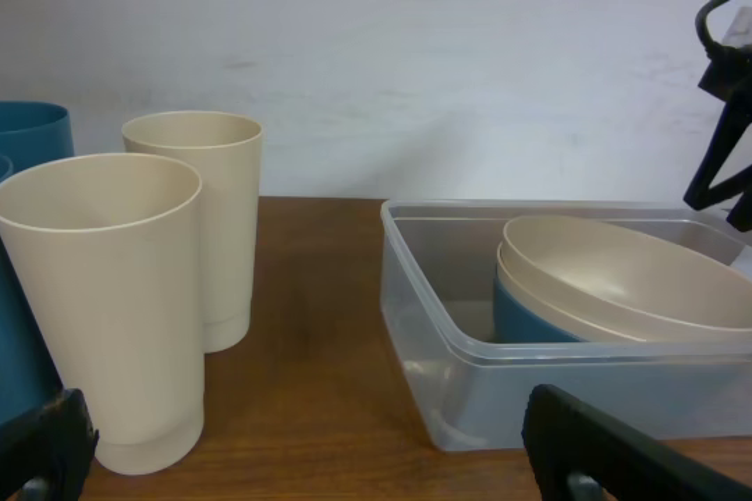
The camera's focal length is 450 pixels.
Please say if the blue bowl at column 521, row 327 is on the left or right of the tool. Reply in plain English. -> Right, I think.
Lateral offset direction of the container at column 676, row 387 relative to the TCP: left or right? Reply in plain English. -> Right!
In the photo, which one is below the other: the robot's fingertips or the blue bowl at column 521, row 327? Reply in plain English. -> The robot's fingertips appear below the blue bowl at column 521, row 327 in the photo.
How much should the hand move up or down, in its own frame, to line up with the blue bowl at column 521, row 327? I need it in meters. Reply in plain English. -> You'd move 0.116m down.
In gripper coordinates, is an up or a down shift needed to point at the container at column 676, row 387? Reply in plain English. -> Move down.
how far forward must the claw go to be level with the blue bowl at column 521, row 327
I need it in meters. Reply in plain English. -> Around 0.192m forward.
